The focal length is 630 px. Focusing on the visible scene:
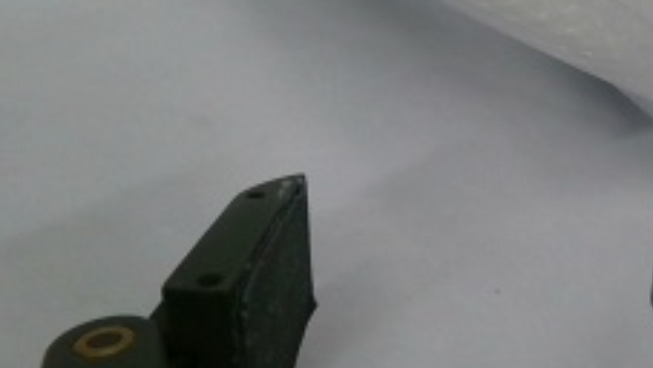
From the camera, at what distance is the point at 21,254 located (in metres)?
0.14

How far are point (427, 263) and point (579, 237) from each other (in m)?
0.05

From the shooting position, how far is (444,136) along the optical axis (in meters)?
0.17

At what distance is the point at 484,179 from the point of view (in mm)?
167

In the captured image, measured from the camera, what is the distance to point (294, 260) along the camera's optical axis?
0.322 feet

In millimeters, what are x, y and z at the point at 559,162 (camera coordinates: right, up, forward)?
(68, 6, 175)

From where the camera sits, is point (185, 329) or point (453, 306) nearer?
point (185, 329)

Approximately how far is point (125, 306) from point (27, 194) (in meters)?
0.03

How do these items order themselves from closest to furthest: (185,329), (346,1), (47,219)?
(185,329) → (47,219) → (346,1)

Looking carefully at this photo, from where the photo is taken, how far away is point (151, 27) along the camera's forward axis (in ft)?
0.55

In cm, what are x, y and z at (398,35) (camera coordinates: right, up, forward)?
(2.2, 4.3, 18.4)

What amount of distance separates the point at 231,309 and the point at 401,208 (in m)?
0.09

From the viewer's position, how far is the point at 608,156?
0.18 m

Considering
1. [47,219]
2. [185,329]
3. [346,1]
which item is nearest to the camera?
[185,329]

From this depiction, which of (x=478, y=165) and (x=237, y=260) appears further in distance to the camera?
(x=478, y=165)

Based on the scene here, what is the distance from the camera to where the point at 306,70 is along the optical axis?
0.563 feet

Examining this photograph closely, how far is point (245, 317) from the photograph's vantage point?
0.07 metres

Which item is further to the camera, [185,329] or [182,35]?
[182,35]

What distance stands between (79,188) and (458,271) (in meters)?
0.09

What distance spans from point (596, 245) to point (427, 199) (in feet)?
0.17

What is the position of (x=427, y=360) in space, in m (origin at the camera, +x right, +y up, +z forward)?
(0.023, -0.041, 0.142)

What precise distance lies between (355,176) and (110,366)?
9.9 centimetres

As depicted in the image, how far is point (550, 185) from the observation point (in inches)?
6.71
